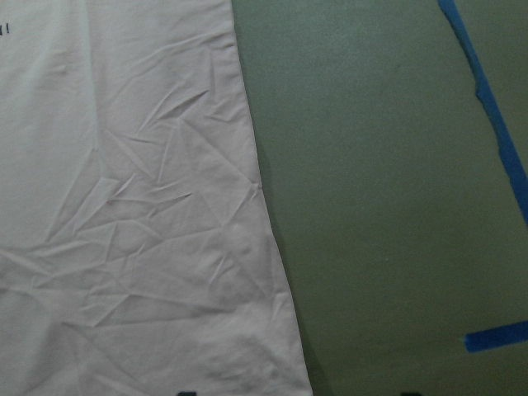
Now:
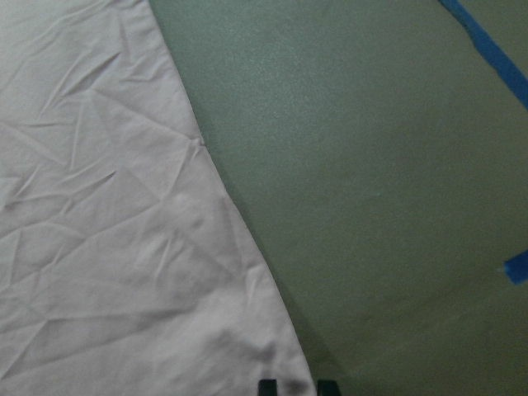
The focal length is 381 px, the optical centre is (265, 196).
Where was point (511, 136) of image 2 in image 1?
[503, 238]
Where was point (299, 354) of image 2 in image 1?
[302, 363]
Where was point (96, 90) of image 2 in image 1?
[185, 120]
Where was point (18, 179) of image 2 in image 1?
[118, 181]
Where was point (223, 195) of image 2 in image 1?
[269, 234]
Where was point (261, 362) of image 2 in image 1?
[273, 363]
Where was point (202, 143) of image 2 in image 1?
[260, 187]
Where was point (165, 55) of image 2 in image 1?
[243, 102]
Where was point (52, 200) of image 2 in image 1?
[141, 204]
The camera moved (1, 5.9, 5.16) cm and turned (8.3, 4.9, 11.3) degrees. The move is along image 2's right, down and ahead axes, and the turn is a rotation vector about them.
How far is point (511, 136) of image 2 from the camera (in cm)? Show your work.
Same point in image 1: (503, 238)
Lens distortion: small
Corrected for the turn = (503, 238) rotated by (-8.3, -4.9, -11.3) degrees = (472, 248)
Disparity in y = 248 - 136 = 112 px
Pixels from centre = 248 - 196 = 52 px
Depth = (focal length * move down - pixels from centre * move ahead) / disparity = (381 * 5.9 - 52 * 5.16) / 112 = (2247.9 - 268.32) / 112 = 1979.58 / 112 = 17.7 cm
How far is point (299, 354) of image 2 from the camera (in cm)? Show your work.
Same point in image 1: (302, 363)
Lens distortion: small
Corrected for the turn = (302, 363) rotated by (-8.3, -4.9, -11.3) degrees = (311, 423)
Disparity in y = 423 - 354 = 69 px
Pixels from centre = 423 - 196 = 227 px
Depth = (focal length * move down - pixels from centre * move ahead) / disparity = (381 * 5.9 - 227 * 5.16) / 69 = (2247.9 - 1171.32) / 69 = 1076.58 / 69 = 15.6 cm
